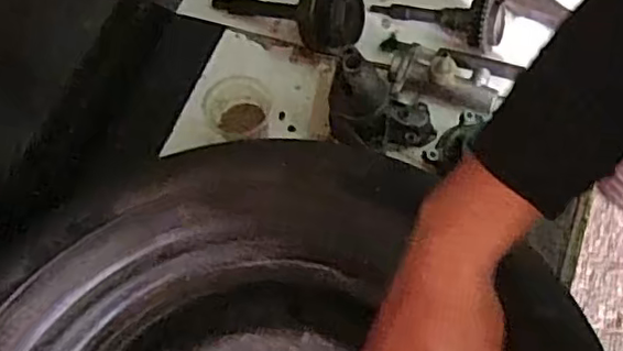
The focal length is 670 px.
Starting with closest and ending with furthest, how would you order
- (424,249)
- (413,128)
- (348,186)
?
(424,249)
(348,186)
(413,128)

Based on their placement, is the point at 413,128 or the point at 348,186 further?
the point at 413,128

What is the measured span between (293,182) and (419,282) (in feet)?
0.60

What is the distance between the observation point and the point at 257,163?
55.7 centimetres

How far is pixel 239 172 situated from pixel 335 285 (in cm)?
12.4

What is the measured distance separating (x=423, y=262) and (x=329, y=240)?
0.514 feet

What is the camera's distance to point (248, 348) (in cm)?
53.1

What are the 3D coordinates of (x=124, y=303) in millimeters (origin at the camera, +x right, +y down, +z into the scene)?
(-143, 99, 545)

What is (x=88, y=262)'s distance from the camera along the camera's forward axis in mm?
528

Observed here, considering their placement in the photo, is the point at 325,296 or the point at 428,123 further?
the point at 428,123

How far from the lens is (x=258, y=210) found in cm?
53.4

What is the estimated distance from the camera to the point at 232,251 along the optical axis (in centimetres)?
54.9

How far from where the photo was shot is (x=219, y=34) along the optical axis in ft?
2.73

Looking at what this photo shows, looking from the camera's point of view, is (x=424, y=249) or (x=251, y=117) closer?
(x=424, y=249)

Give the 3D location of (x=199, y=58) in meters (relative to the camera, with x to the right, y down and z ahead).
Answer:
(-0.131, -0.140, 0.826)

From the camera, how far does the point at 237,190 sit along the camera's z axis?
1.780 ft

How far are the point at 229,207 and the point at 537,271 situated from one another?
255 mm

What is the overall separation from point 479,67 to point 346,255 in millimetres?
335

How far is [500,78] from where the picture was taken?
75.0 cm

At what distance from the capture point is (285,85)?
79.3 centimetres

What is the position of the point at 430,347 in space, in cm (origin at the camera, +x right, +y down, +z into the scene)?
(7.0, 10.1, 38.8)

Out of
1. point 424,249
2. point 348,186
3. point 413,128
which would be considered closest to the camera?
point 424,249

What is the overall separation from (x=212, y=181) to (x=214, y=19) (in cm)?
35.4
